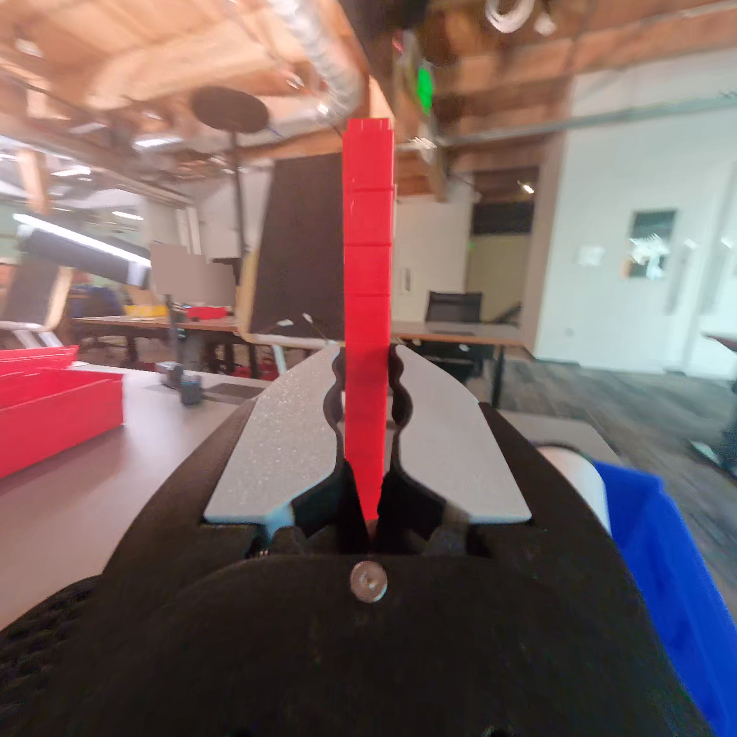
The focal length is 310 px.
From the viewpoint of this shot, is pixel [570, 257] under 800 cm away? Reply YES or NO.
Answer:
YES.
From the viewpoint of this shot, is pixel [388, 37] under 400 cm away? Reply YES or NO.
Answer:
YES.
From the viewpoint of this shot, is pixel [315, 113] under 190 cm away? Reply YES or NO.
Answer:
NO.
